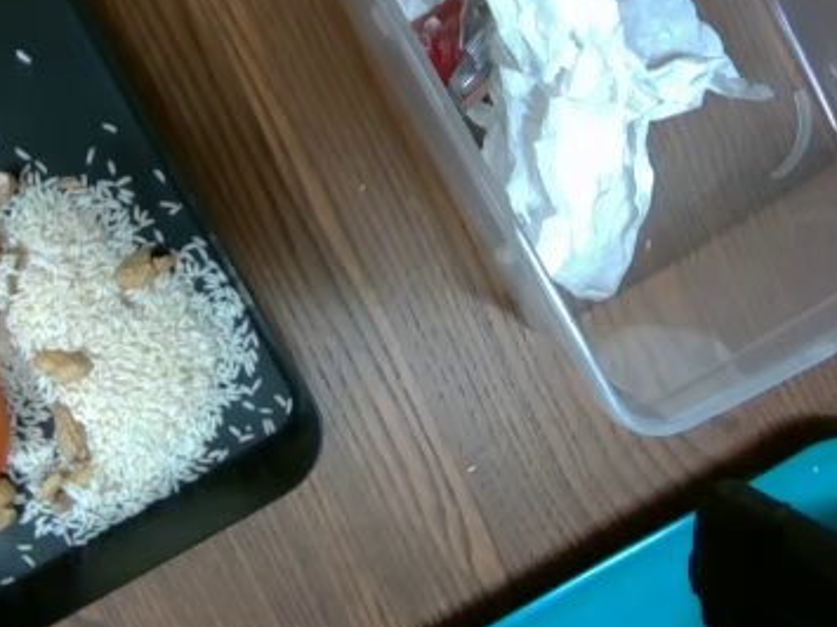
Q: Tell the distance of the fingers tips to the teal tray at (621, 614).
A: around 29.7 cm
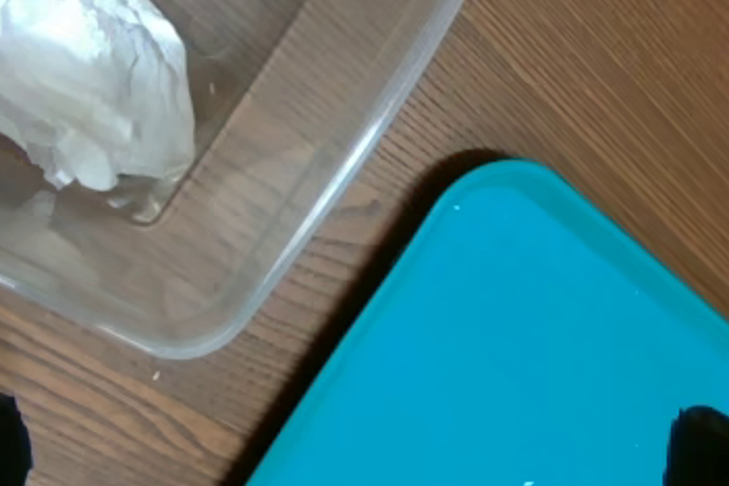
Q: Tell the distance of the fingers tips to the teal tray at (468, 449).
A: around 27.8 cm
